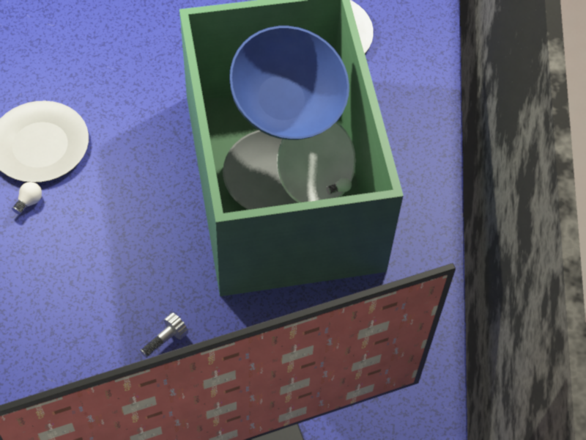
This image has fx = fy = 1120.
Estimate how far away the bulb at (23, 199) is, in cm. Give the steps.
Physical size ≈ 5.4 cm
Edge pixels: (13, 210), (38, 185)
Apparent size = √((38 - 13)² + (210 - 185)²) = 35 px
Distance = focal length × physical size / apparent size = 1120 × 5.4 / 35 = 172.8 cm
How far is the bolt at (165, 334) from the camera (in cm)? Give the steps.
Physical size ≈ 7.3 cm
Edge pixels: (142, 354), (181, 321)
Apparent size = √((181 - 142)² + (354 - 321)²) = 51 px
Distance = focal length × physical size / apparent size = 1120 × 7.3 / 51 = 160.3 cm
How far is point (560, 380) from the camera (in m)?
1.210
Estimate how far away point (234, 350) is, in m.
1.184
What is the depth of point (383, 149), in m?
1.581
